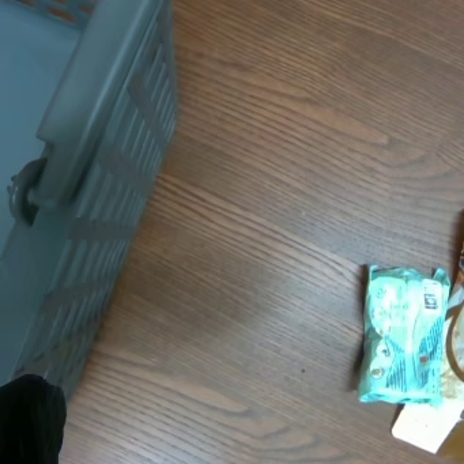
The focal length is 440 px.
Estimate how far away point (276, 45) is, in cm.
41.3
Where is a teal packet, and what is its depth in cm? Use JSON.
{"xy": [407, 294], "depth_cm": 38.9}
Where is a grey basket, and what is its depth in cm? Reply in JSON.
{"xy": [3, 97], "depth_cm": 38.2}
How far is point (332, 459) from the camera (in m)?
0.408
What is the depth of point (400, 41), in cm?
41.8
